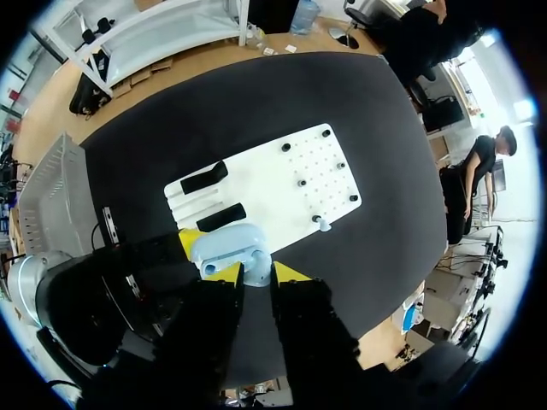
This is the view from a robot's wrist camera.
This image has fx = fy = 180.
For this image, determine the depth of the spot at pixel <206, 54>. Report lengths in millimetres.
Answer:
977 mm
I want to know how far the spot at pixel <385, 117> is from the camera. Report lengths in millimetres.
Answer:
320 mm
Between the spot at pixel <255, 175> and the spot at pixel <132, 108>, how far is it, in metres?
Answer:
0.281 m
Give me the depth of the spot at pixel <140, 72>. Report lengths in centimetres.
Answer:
87.4 cm
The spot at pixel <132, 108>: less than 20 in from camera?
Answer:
yes
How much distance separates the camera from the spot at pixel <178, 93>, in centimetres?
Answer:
26.0 cm
